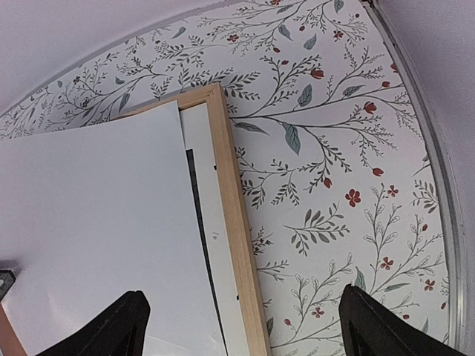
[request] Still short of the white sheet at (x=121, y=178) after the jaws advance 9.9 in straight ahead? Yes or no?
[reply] No
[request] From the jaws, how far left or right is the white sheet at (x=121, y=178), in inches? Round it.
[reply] Left 5 in
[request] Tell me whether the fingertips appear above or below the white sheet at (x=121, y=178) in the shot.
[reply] Below
